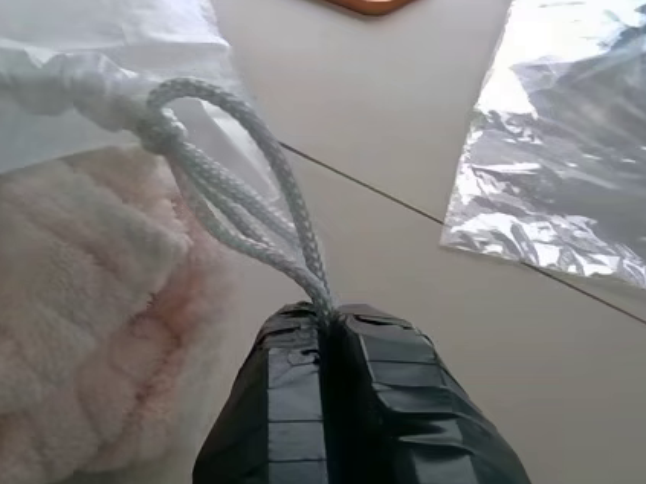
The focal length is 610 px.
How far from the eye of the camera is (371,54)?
0.325m

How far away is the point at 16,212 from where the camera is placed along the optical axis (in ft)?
0.341

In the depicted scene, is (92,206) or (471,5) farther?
(471,5)

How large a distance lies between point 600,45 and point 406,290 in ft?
0.582

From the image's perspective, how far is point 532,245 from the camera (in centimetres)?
22.7

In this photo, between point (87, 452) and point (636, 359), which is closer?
point (87, 452)

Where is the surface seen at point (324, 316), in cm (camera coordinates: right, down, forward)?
(0.0, 1.1, 9.1)

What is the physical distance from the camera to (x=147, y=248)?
11.0 centimetres

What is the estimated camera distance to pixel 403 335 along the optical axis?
80 millimetres

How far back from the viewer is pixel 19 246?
0.340ft

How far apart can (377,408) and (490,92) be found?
0.856 ft

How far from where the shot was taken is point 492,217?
0.236 m

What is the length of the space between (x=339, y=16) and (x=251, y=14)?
51mm

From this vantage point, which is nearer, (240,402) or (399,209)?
(240,402)

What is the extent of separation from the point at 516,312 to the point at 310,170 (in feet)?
0.317

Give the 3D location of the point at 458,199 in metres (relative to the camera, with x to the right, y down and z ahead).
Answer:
(0.053, -0.016, 0.243)

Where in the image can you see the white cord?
(248, 211)

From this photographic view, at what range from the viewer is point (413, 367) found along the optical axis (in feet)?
0.239
